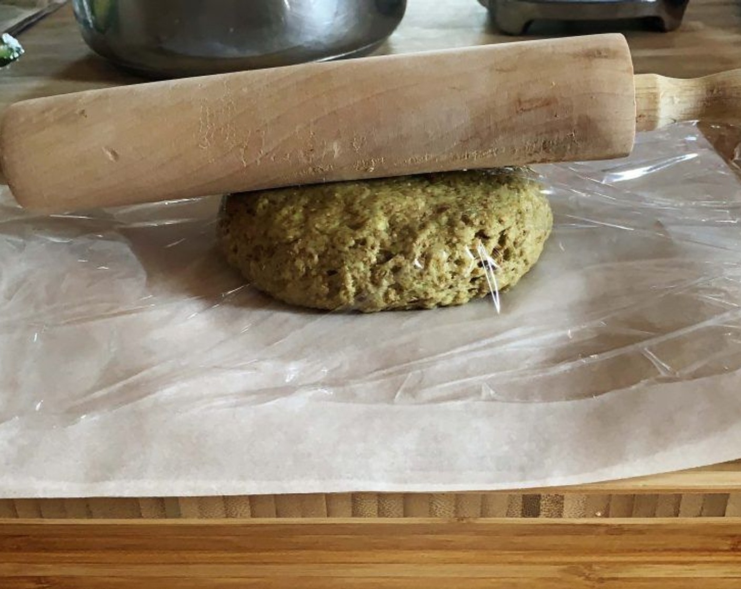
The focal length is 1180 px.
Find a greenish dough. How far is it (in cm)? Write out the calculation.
Location: (387, 240)
Opposite edges: (223, 249), (550, 228)
Apparent span = sqrt((550 - 223)^2 + (249 - 228)^2) = 328 px
Real span ≈ 13.3 cm
Depth = focal length * real span / apparent span = 1180 * 13.3 / 328 = 47.8 cm
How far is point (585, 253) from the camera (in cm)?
51.1
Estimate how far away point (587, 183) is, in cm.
55.9
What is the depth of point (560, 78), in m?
0.457
